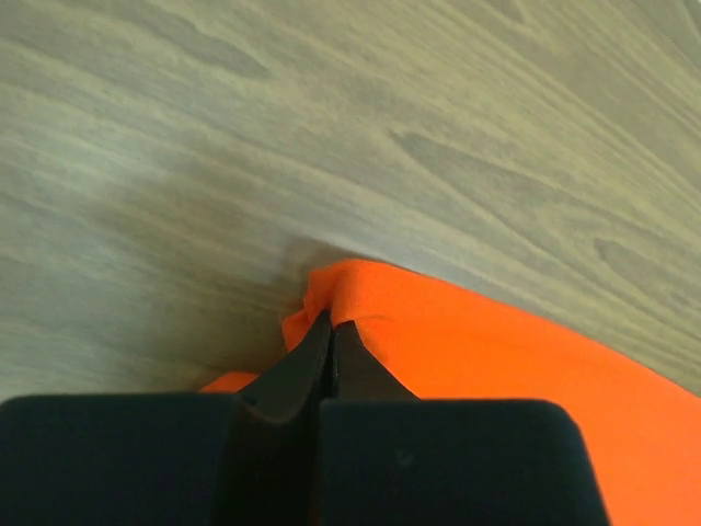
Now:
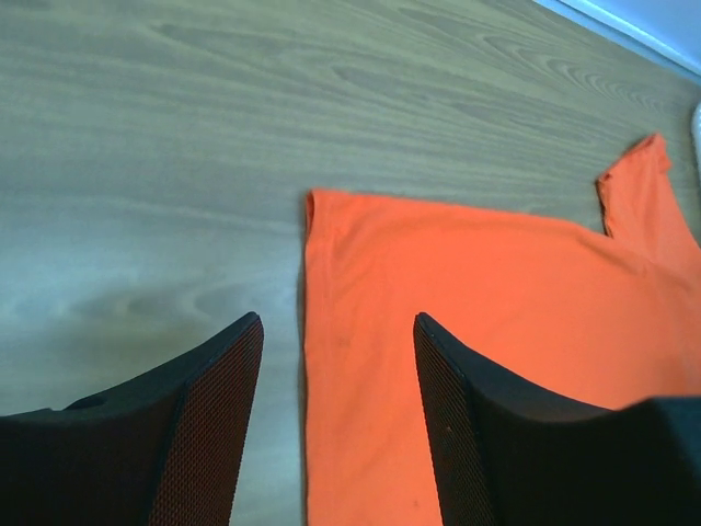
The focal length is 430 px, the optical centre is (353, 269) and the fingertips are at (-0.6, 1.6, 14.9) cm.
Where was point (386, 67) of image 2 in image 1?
[657, 250]
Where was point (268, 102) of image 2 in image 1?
[497, 274]
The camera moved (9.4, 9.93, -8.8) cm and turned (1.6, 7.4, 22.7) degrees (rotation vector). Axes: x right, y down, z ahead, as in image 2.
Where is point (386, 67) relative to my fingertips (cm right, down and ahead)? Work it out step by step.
Match in image 1: (657, 250)
Lens distortion: small
Without the rotation = (657, 250) rotated by (-1.6, -7.4, -22.7) degrees = (555, 166)
Disparity in x = 555 - 386 = 169 px
Pixels from centre = 555 - 353 = 202 px
Depth = (focal length * move right - pixels from centre * move ahead) / disparity = (430 * 9.4 - 202 * (-8.8)) / 169 = (4042 - (-1777.6)) / 169 = 5819.6 / 169 = 34.4 cm
Right of the camera = (x - centre x) * depth / focal length = (386 - 353) * 34.4 / 430 = 2.6 cm
Down from the camera = (y - centre y) * depth / focal length = (67 - 269) * 34.4 / 430 = -16.2 cm
From the fingertips = (right, down, depth) - fingertips = (2.6, -16.2, 34.4) - (-0.6, 1.6, 14.9) = (3.2, -17.8, 19.5) cm
Would closing now pinch that exact spot? no
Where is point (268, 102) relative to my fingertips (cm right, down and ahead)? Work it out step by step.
Match in image 1: (497, 274)
Lens distortion: small
Without the rotation = (497, 274) rotated by (-1.6, -7.4, -22.7) degrees = (432, 242)
Disparity in x = 432 - 268 = 164 px
Pixels from centre = 432 - 353 = 79 px
Depth = (focal length * move right - pixels from centre * move ahead) / disparity = (430 * 9.4 - 79 * (-8.8)) / 164 = (4042 - (-695.2)) / 164 = 4737.2 / 164 = 28.9 cm
Right of the camera = (x - centre x) * depth / focal length = (268 - 353) * 28.9 / 430 = -5.7 cm
Down from the camera = (y - centre y) * depth / focal length = (102 - 269) * 28.9 / 430 = -11.2 cm
From the fingertips = (right, down, depth) - fingertips = (-5.7, -11.2, 28.9) - (-0.6, 1.6, 14.9) = (-5.1, -12.8, 14.0) cm
Would closing now pinch that exact spot? no
